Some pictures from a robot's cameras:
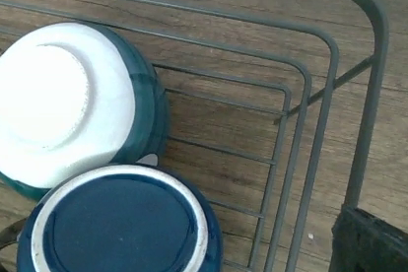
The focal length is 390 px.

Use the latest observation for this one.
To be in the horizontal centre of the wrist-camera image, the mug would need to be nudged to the right.
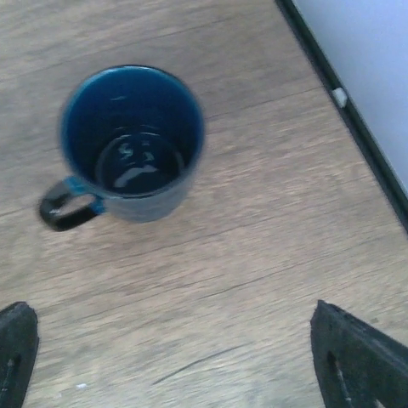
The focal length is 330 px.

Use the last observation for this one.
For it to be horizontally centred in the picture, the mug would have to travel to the right.
